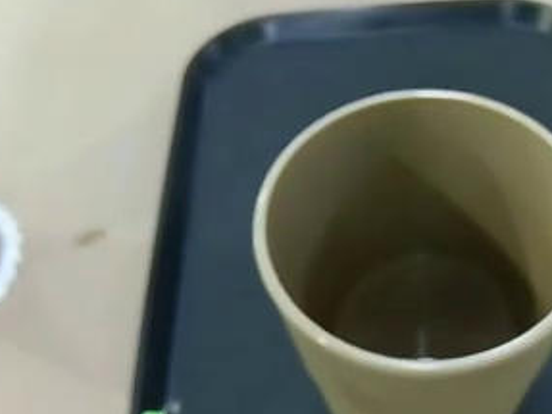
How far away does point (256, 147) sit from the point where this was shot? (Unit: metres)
0.404

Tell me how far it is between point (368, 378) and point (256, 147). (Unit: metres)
0.260

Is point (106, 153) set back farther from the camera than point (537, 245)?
yes

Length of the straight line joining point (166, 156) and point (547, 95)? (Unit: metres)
0.227

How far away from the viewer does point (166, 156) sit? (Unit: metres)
0.396

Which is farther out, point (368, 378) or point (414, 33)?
point (414, 33)

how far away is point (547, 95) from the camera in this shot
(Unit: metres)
0.395

